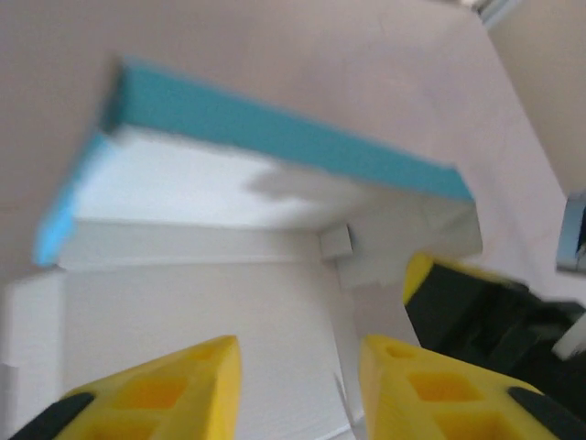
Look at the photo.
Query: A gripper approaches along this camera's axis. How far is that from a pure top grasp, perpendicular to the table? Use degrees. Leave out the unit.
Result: 32
